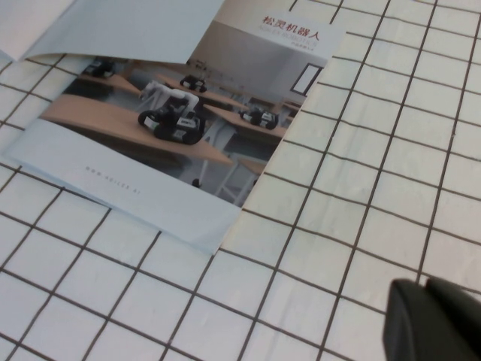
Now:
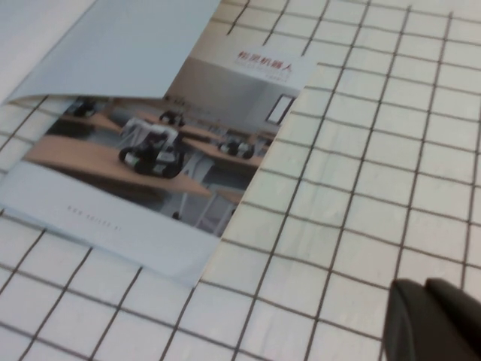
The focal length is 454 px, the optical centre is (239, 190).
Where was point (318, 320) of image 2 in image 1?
[340, 296]
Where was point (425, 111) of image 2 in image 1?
[460, 89]
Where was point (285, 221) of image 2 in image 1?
[308, 195]
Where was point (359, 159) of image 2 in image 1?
[388, 135]
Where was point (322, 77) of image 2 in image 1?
[350, 47]
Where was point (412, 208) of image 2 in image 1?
[442, 189]
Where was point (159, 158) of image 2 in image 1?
[179, 123]
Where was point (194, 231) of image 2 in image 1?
[214, 199]
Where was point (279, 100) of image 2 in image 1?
[306, 69]
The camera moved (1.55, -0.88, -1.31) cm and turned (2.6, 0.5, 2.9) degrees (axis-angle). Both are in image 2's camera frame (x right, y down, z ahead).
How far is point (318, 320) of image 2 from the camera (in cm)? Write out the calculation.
In image 1: (340, 296)
Lens distortion: small
Corrected for the turn = (340, 296) rotated by (-2.6, -0.5, -2.9) degrees = (343, 313)
Disparity in x = 343 - 318 = 25 px
Pixels from centre = 343 - 239 = 104 px
Depth = (focal length * move right - pixels from centre * move ahead) / disparity = (454 * 1.55 - 104 * (-1.31)) / 25 = (703.7 - (-136.24)) / 25 = 839.94 / 25 = 33.6 cm
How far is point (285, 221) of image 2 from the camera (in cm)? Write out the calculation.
In image 1: (308, 195)
Lens distortion: small
Corrected for the turn = (308, 195) rotated by (-2.6, -0.5, -2.9) degrees = (305, 212)
Disparity in x = 305 - 285 = 20 px
Pixels from centre = 305 - 239 = 66 px
Depth = (focal length * move right - pixels from centre * move ahead) / disparity = (454 * 1.55 - 66 * (-1.31)) / 20 = (703.7 - (-86.46)) / 20 = 790.16 / 20 = 39.5 cm
